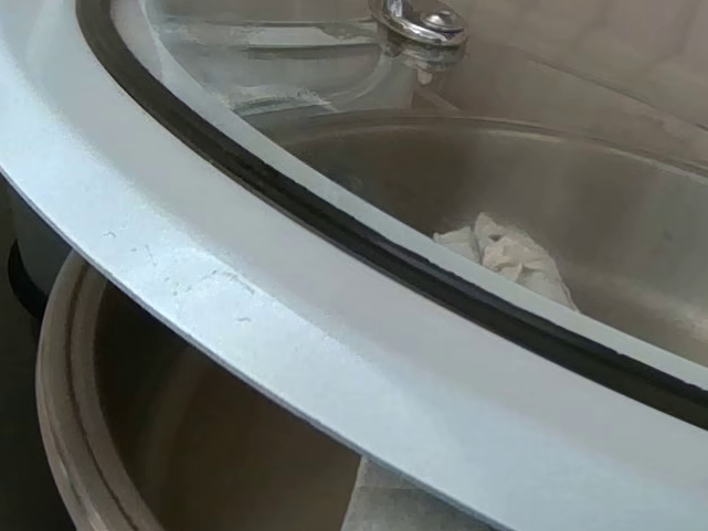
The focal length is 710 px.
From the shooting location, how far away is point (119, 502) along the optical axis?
0.14 m

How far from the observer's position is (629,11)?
47.6 centimetres

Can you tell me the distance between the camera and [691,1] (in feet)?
1.42

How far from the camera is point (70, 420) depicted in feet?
0.51

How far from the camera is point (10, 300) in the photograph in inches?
15.02
